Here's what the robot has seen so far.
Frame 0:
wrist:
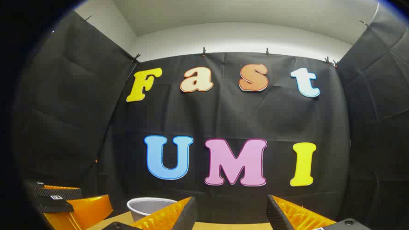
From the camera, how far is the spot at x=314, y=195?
57.5 centimeters
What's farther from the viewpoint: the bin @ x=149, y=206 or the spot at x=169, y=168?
the spot at x=169, y=168
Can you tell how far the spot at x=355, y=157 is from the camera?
51.2 centimeters
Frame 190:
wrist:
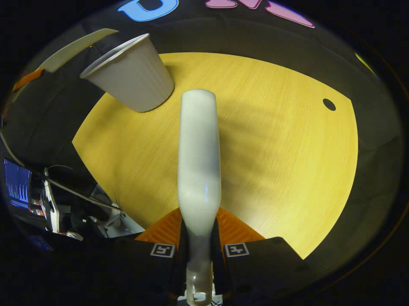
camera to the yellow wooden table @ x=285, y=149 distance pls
23.7 centimeters
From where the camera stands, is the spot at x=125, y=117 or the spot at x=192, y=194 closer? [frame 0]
the spot at x=192, y=194
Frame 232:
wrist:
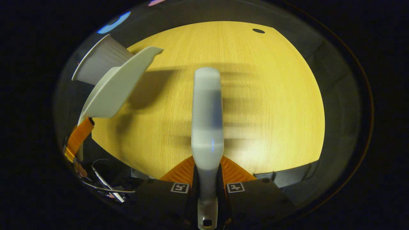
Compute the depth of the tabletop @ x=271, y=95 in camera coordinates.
17.1 centimeters
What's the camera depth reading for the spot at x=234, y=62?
18.7 centimeters
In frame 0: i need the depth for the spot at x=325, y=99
77.6 centimeters
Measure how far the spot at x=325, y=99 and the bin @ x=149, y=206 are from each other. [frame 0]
124.4 centimeters
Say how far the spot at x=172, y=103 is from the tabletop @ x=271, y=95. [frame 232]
20.5 centimeters
